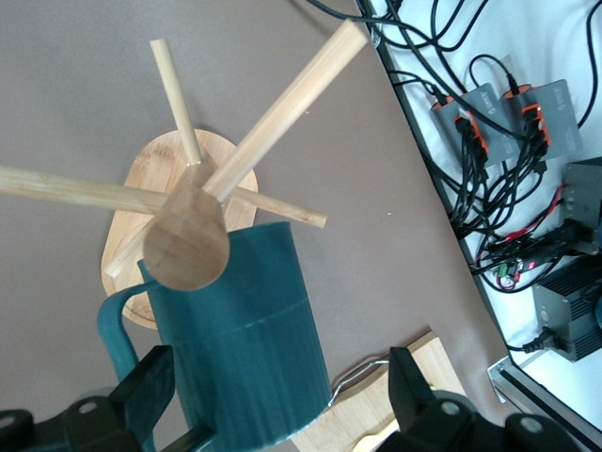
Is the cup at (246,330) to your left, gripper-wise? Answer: Yes.
